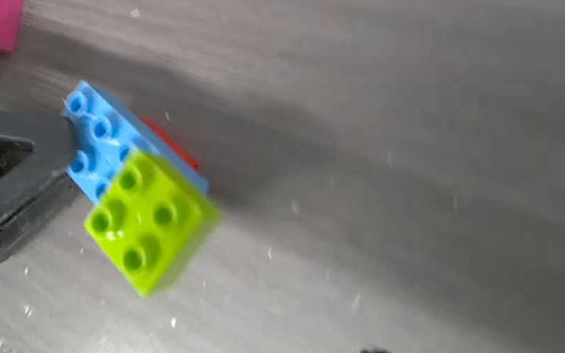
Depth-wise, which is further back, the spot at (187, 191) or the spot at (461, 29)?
The spot at (461, 29)
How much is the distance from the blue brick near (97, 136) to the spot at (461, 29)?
About 5.4 inches
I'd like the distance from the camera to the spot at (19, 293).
About 8.9 inches
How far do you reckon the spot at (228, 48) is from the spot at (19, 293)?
About 6.1 inches
